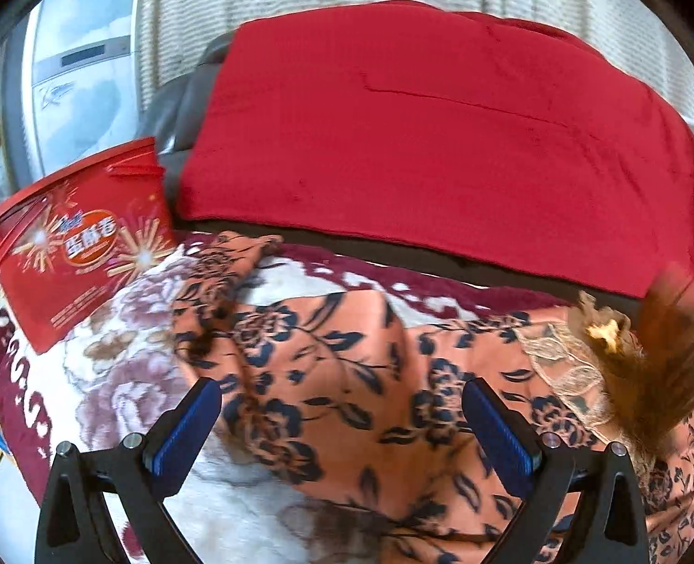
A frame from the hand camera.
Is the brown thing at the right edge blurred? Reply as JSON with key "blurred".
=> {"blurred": true}
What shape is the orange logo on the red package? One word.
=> Oval
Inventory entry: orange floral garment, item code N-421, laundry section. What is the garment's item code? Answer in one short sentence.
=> The garment's item code is N-421.
Less than 600 millimeters between the lens and point (x=271, y=190)?
=> yes
From this vantage point, how far off is the red cloth at (x=433, y=128)? [mm]
=> 363
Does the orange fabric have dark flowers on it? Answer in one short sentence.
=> Yes, the orange fabric has dark flowers on it.
camera to point (x=404, y=459) distance pls
[mm]
=> 154
